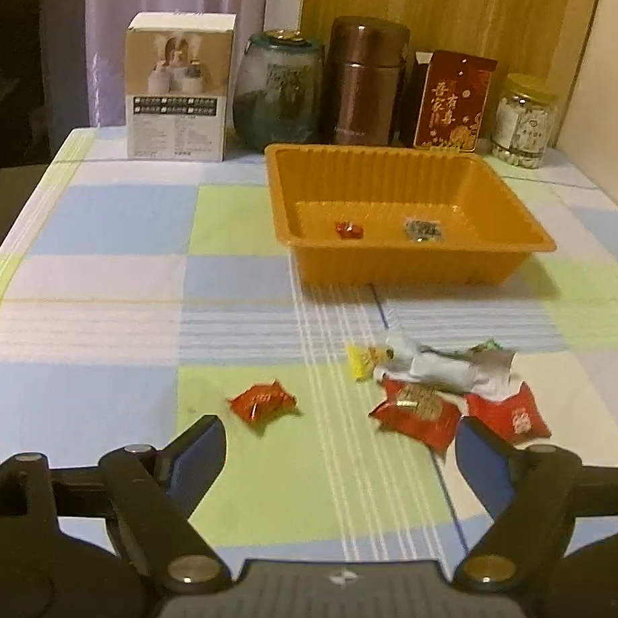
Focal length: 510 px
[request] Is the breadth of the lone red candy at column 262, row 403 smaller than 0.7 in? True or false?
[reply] False
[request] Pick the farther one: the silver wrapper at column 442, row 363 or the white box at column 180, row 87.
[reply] Probably the white box.
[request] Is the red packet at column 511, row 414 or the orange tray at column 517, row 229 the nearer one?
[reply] The red packet is closer to the camera.
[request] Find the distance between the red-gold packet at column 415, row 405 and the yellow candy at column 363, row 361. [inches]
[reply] I get 2.7 in.
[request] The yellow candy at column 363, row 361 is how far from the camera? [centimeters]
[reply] Roughly 38.9 cm.
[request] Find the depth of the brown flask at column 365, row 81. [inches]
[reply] Looks like 25.0 in.
